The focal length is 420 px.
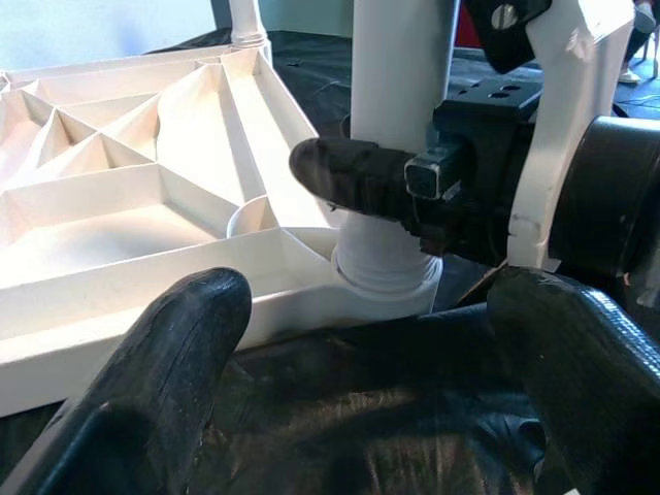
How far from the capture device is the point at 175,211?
9.70 inches

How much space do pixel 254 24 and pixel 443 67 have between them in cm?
40.5

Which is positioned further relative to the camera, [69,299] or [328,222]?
[328,222]

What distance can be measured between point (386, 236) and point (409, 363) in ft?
0.174

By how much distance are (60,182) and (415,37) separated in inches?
8.84

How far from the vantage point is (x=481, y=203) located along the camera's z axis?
119 millimetres

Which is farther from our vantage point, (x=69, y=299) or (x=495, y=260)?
(x=69, y=299)

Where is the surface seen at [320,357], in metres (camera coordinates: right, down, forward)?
(-0.005, 0.045, 0.171)

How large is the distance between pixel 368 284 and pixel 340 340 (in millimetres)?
27

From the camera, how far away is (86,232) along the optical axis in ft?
0.793

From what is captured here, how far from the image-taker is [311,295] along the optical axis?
171mm

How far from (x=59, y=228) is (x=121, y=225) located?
0.122 ft

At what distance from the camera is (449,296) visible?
20.0cm

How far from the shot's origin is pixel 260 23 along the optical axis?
0.468 metres

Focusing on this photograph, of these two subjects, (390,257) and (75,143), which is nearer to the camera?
(390,257)

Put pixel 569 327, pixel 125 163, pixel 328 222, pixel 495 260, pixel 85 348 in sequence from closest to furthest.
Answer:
1. pixel 569 327
2. pixel 495 260
3. pixel 85 348
4. pixel 328 222
5. pixel 125 163

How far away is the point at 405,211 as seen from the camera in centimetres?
13.0

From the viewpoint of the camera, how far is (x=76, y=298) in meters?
0.173

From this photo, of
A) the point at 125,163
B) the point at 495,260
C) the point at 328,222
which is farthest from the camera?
the point at 125,163

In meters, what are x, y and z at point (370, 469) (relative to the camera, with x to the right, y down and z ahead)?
(0.013, 0.075, 0.141)

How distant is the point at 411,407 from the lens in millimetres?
157

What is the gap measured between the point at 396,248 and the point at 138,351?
0.369ft

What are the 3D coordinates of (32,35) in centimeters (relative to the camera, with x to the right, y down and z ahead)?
(-37.7, -26.5, 53.1)
